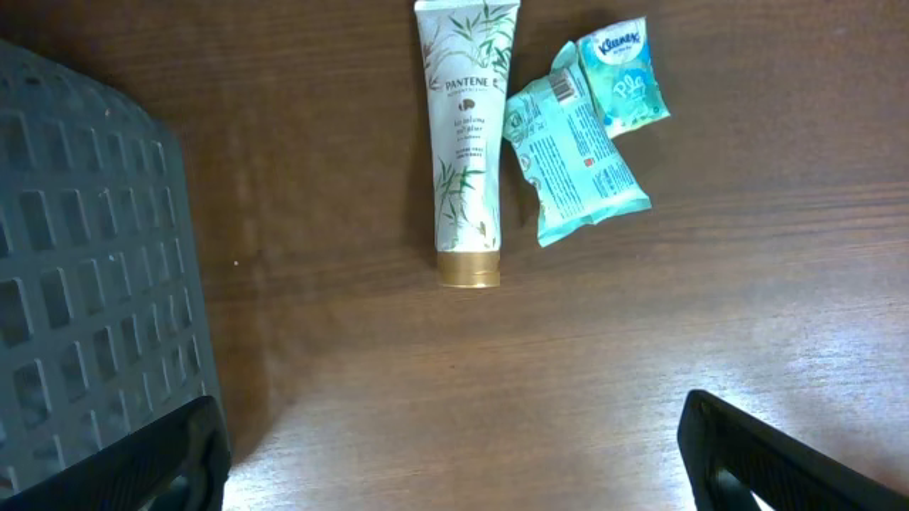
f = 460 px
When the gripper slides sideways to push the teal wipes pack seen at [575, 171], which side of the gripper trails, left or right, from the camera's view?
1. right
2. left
2
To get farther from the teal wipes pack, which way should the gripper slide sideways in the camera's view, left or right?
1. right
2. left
2
